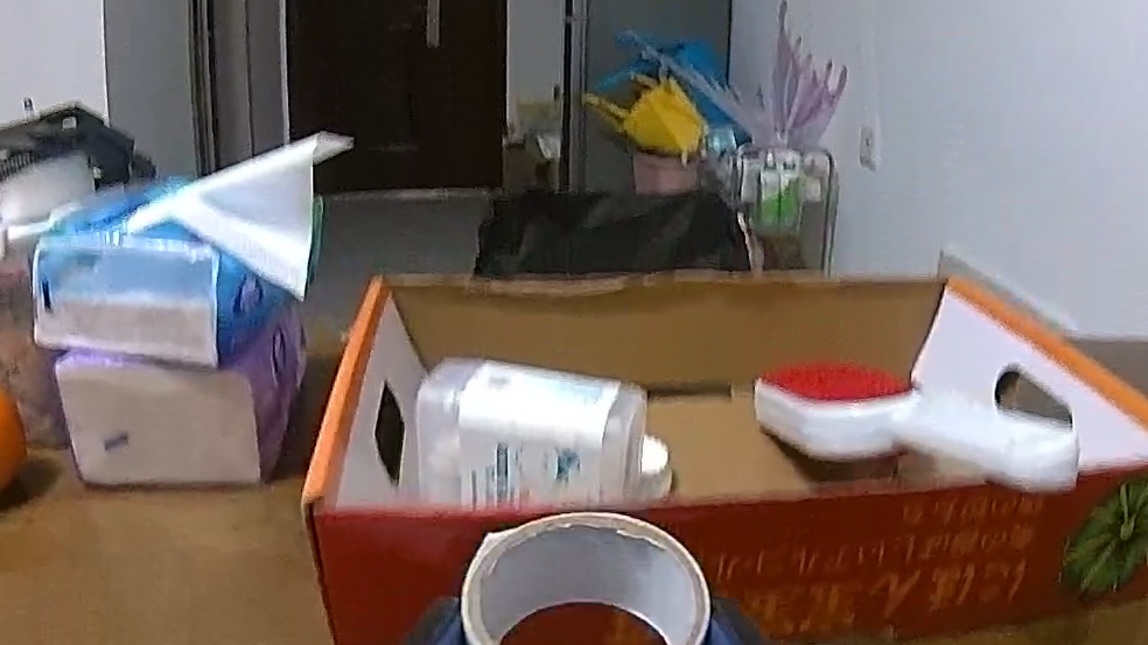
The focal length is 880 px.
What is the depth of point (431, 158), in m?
4.482
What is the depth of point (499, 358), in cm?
46.1
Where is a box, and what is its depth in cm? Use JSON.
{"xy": [926, 549], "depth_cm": 26.9}
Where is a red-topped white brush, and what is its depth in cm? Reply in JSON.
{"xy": [835, 412], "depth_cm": 34.3}
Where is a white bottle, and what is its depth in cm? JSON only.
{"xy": [505, 433], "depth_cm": 31.8}
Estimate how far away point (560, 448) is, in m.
0.314
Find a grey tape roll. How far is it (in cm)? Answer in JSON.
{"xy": [628, 565], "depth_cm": 16.0}
